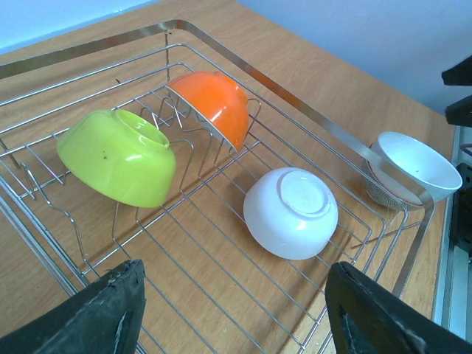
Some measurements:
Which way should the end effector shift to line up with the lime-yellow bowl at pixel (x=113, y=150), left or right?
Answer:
left
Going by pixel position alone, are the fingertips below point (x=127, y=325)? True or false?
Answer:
False
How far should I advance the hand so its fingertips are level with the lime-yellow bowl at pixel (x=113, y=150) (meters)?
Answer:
0.154
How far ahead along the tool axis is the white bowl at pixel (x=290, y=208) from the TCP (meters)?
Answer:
0.186
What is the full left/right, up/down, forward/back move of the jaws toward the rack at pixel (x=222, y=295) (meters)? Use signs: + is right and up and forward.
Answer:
(-0.015, -0.177, +0.149)
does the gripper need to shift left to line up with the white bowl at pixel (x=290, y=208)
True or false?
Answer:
False
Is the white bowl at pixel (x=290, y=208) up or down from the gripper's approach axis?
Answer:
down
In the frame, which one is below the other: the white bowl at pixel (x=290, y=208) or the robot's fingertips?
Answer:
The robot's fingertips
